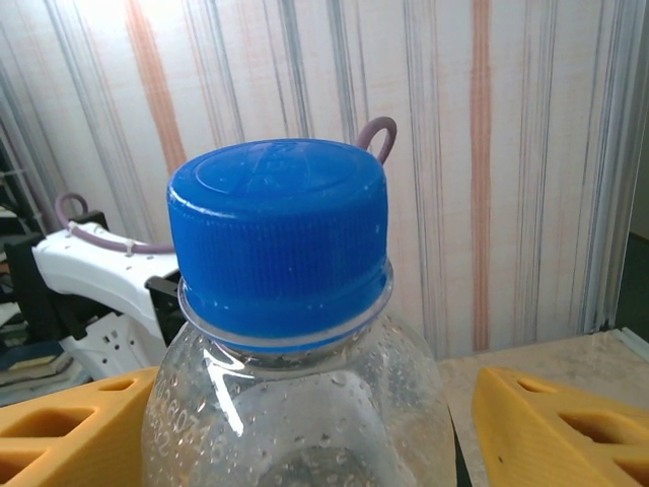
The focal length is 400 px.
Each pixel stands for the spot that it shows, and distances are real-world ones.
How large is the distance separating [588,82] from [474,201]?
0.870 ft

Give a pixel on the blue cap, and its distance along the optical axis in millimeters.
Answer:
[279,244], 65 millimeters

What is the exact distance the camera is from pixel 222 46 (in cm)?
61.3

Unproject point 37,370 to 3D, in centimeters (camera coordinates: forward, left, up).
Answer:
(88.1, 63.4, -28.9)

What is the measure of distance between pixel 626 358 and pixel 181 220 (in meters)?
0.885

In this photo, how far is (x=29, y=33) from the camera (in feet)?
1.929

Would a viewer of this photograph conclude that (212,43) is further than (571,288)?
No

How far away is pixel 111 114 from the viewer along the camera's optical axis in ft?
2.094

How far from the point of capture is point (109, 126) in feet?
2.115

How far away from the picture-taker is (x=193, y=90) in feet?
2.077

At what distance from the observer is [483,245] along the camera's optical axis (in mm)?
765

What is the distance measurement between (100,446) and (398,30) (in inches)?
26.83

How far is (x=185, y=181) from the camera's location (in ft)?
0.243

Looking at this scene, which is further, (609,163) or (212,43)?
(609,163)

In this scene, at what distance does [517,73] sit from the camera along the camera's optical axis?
0.654m

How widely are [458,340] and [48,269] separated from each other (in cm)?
74.1

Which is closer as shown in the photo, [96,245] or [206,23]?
[96,245]

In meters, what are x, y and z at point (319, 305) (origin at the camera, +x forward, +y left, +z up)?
(0.070, 0.000, -0.011)
